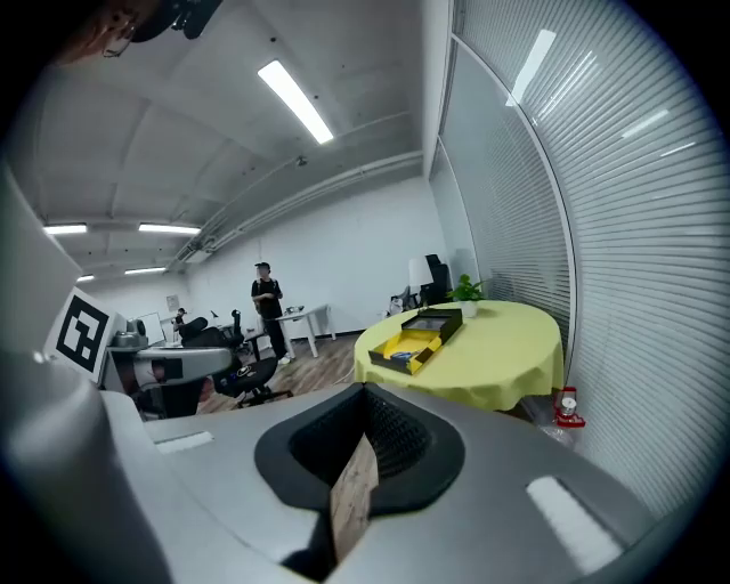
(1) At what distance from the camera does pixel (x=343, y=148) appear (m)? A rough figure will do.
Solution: 2.37m
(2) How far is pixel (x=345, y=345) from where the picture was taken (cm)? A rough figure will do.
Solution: 291cm
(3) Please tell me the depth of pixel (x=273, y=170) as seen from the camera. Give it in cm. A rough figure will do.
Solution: 205cm
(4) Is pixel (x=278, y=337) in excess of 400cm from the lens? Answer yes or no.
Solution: No
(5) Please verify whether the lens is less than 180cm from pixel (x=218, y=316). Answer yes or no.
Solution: No
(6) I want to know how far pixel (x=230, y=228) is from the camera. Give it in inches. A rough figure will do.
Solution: 139in
